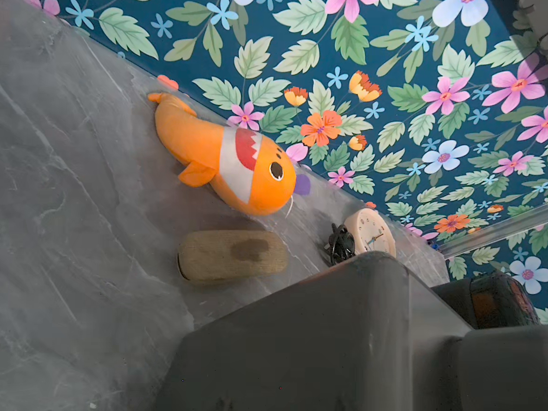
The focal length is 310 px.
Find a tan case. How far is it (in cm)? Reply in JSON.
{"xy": [231, 255], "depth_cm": 38.8}
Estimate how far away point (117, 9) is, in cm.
40.8
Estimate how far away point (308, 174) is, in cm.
63.2
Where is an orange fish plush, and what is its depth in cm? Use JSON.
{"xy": [231, 159], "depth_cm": 38.9}
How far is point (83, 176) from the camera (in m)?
0.344
